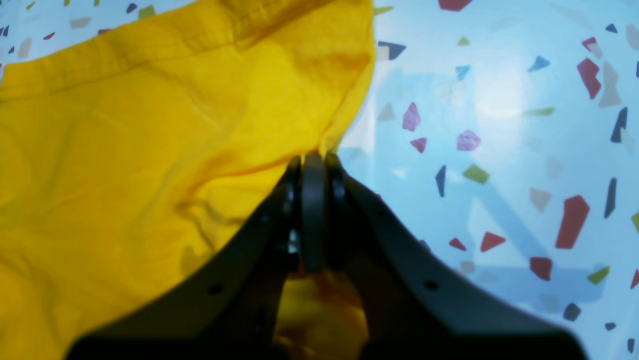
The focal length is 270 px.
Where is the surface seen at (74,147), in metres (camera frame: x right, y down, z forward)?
(-0.126, -0.017, 0.139)

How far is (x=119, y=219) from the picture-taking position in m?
0.14

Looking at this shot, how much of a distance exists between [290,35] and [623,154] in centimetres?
17.0

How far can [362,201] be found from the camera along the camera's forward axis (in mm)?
87

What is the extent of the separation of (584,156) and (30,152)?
0.28 meters

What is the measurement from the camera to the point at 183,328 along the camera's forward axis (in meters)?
0.05

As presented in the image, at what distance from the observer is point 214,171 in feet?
0.42

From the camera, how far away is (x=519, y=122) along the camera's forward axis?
0.13 m

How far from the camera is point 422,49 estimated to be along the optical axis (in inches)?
5.29

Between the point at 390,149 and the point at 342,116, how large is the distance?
2.8 cm

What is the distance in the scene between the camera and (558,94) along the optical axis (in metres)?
0.13

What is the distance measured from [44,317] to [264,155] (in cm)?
13.7

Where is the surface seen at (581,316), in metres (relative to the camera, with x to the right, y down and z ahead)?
(0.119, 0.062, 0.123)

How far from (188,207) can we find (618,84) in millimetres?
216

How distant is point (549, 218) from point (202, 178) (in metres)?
0.16

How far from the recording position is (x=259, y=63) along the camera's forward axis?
14.1 cm

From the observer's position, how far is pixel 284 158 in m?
0.13

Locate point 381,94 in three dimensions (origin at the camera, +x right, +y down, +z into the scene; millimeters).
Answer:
(30, -42, 134)
